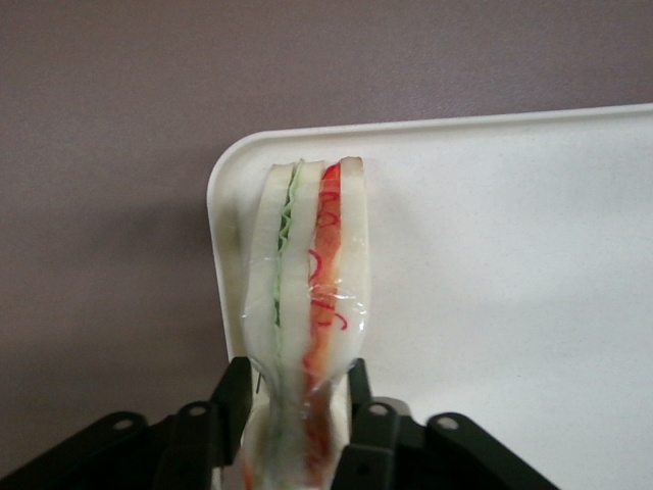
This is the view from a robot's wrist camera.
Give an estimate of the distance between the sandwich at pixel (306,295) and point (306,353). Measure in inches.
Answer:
Estimated: 0.8 in.
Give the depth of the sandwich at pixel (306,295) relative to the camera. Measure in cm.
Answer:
The sandwich at pixel (306,295) sits about 14.3 cm away.
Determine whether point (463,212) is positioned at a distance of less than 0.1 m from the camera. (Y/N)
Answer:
N
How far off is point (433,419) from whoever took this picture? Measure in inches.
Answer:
It's roughly 4.4 in from the lens.
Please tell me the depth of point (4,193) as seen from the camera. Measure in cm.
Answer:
21.3 cm from the camera.
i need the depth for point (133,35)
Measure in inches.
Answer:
Depth: 7.7 in.
